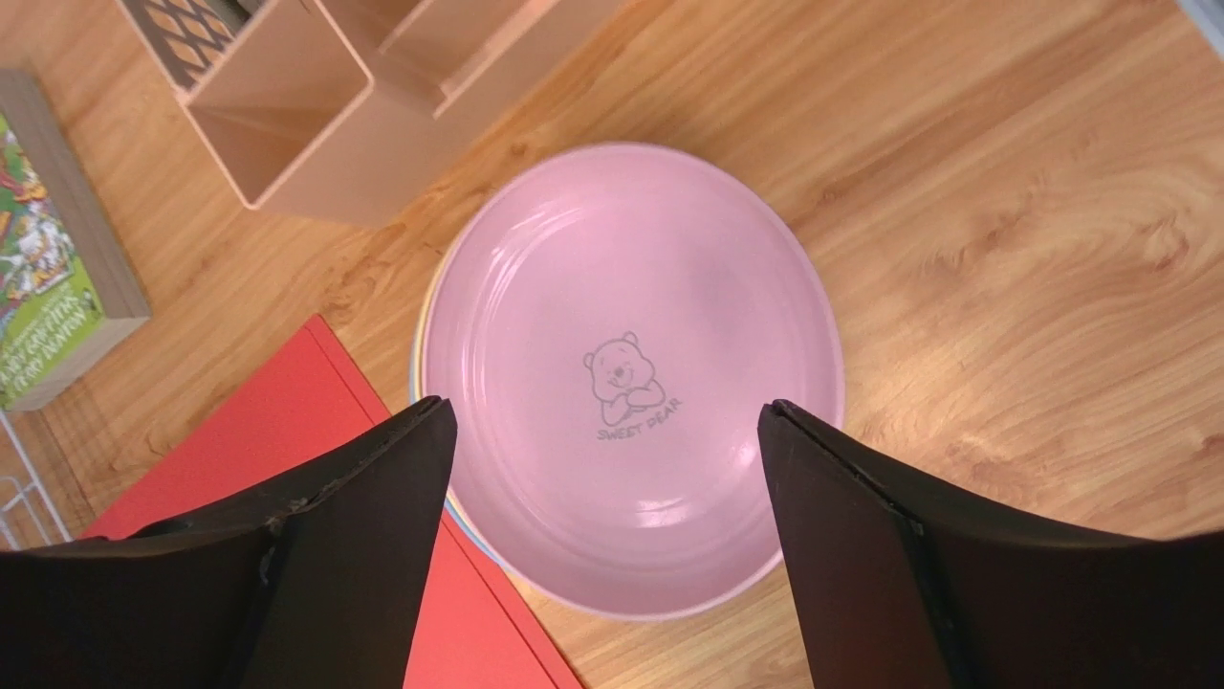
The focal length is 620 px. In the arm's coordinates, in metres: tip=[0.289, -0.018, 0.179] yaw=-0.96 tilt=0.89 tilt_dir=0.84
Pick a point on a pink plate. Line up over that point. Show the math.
Pink plate: at (632, 373)
Going straight down, the gripper lands at: (694, 371)
Gap right in the image ≈ -0.031 m
Gap up in the image ≈ -0.001 m
Image right, in the arm's axes = (cos(yaw), sin(yaw)) = (cos(-0.96), sin(-0.96)) = (0.574, -0.819)
Image up, in the arm's axes = (-sin(yaw), cos(yaw)) = (0.819, 0.574)
Move = gap right × image right + gap up × image up = -0.031 × (0.574, -0.819) + (-0.001) × (0.819, 0.574) = (-0.019, 0.025) m
Target = tip + move = (0.289, -0.018) + (-0.019, 0.025) = (0.270, 0.007) m
Length of the move = √((-0.019)² + 0.025²) = 0.031 m
Lined up already (within 0.02 m)? 0.031 ≥ 0.02, so no
